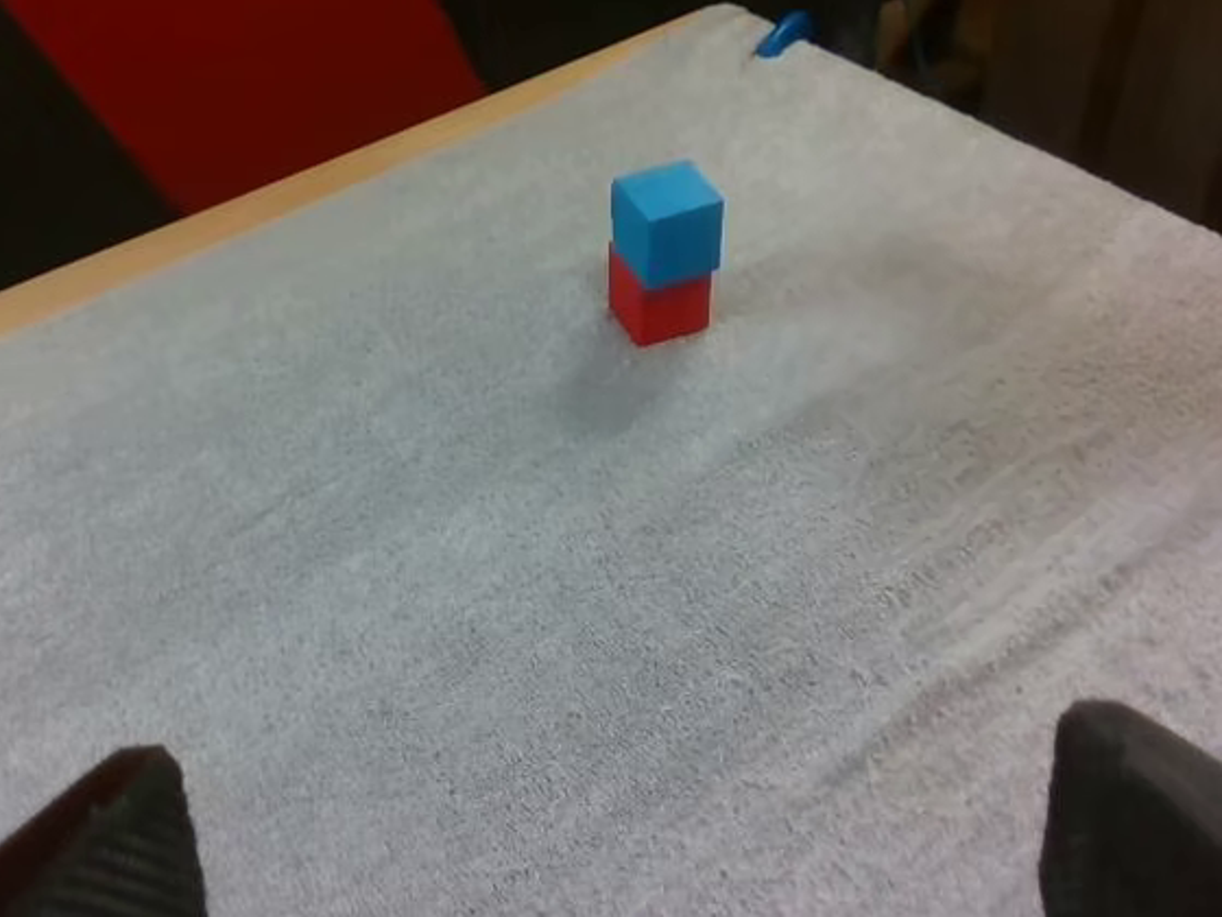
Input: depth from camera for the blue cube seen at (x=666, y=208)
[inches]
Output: Approximately 23.9 in.
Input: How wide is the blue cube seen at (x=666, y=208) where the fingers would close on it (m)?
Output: That'd be about 0.055 m.
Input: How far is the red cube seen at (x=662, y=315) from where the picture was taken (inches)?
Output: About 25.4 in from the camera.
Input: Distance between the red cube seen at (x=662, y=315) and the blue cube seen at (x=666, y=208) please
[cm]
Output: approx 6.0 cm
